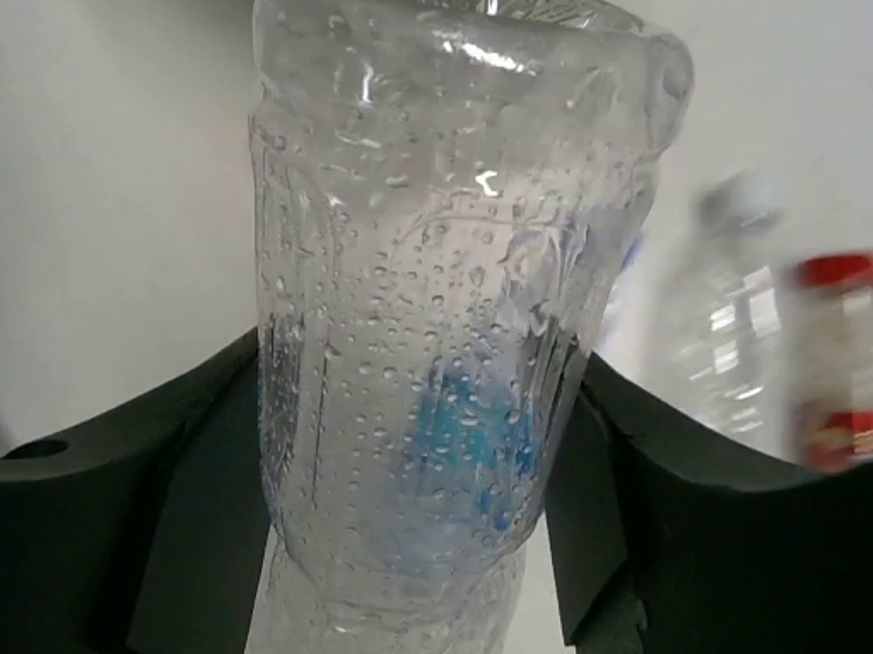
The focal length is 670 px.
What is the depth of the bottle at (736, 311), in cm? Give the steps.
Actual size ≈ 7.1 cm
Edge pixels: (662, 308), (780, 314)
Size in the image = √((780 − 662)² + (314 − 308)²) = 118 px
Distance = focal length × actual size ÷ size in the image = 670 × 7.1 ÷ 118 = 40.3 cm
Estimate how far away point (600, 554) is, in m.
0.085
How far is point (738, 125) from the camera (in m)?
0.403
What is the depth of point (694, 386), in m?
0.389
